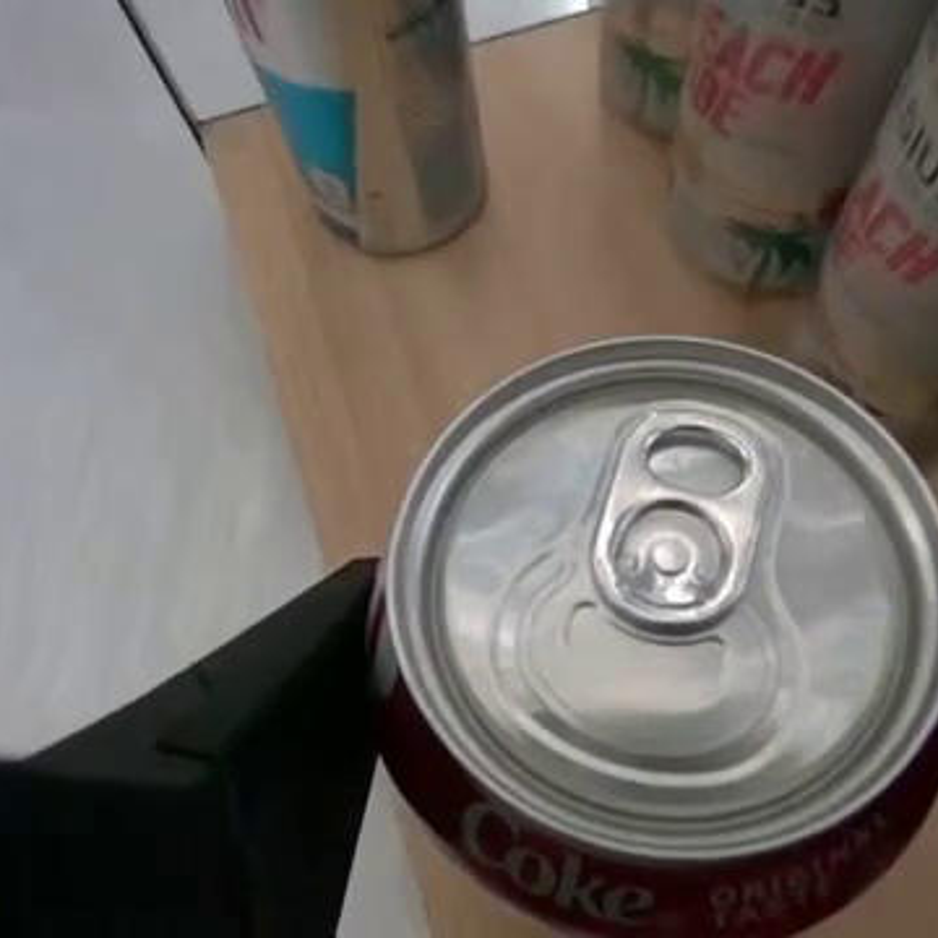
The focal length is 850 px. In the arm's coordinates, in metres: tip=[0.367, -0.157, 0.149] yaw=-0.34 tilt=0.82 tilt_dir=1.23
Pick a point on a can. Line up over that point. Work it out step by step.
Can: at (668, 642)
Spot straight below the gripper: (648, 611)
Error right in the image ≈ -0.001 m
Error up in the image ≈ -0.011 m
Image right, in the arm's axes = (cos(yaw), sin(yaw)) = (cos(-0.34), sin(-0.34)) = (0.943, -0.333)
Image up, in the arm's axes = (-sin(yaw), cos(yaw)) = (0.333, 0.943)
Move = error right × image right + error up × image up = -0.001 × (0.943, -0.333) + (-0.011) × (0.333, 0.943) = (-0.005, -0.010) m
New position = tip + move = (0.367, -0.157) + (-0.005, -0.010) = (0.362, -0.167) m
Length of the move = √((-0.005)² + (-0.010)²) = 0.011 m
Lined up to begin with (within 0.02 m)? 0.011 < 0.02, so yes
